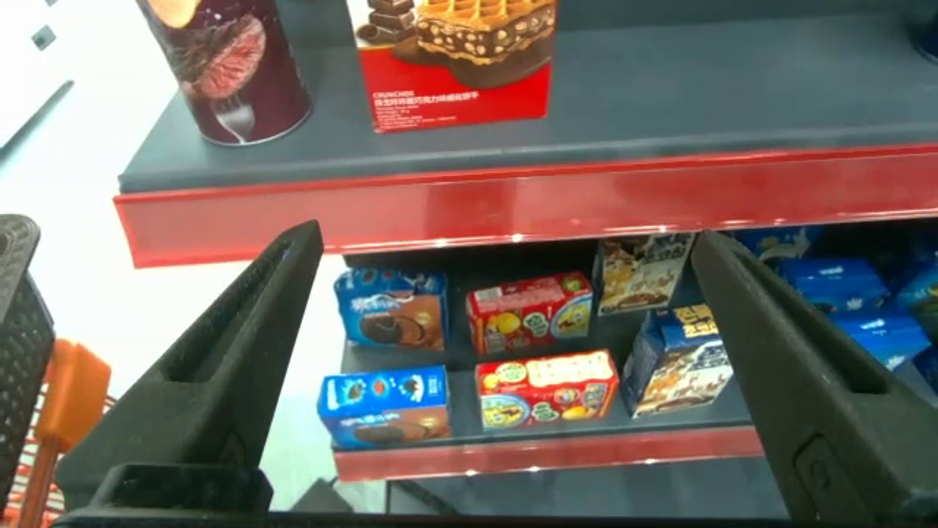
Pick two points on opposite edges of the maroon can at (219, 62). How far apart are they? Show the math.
Actual size ≈ 5.9 cm
Endpoints: (179, 82), (283, 32)
Apparent size = √((283 − 179)² + (82 − 32)²) = 115 px
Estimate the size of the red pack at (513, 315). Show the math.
Actual size ≈ 15.3 cm
Endpoints: (469, 324), (591, 301)
Apparent size = √((591 − 469)² + (324 − 301)²) = 124 px
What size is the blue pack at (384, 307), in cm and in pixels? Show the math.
Actual size ≈ 13.3 cm
Endpoints: (339, 305), (446, 312)
Apparent size = √((446 − 339)² + (312 − 305)²) = 107 px
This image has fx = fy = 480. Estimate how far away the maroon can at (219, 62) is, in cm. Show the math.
Distance = focal length × actual size / apparent size = 480 × 5.9 / 115 = 24.6 cm
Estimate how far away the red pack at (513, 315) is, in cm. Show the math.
Distance = focal length × actual size / apparent size = 480 × 15.3 / 124 = 59.2 cm
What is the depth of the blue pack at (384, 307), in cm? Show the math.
Distance = focal length × actual size / apparent size = 480 × 13.3 / 107 = 59.7 cm
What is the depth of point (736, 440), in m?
0.557
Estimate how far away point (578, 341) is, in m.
0.631
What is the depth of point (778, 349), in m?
0.091
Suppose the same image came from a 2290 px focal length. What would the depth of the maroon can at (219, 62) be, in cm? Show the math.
Distance = focal length × actual size / apparent size = 2290 × 5.9 / 115 = 117.5 cm
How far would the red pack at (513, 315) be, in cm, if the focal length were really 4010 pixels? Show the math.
Distance = focal length × actual size / apparent size = 4010 × 15.3 / 124 = 494.8 cm
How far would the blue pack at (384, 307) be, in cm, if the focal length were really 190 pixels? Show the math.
Distance = focal length × actual size / apparent size = 190 × 13.3 / 107 = 23.6 cm
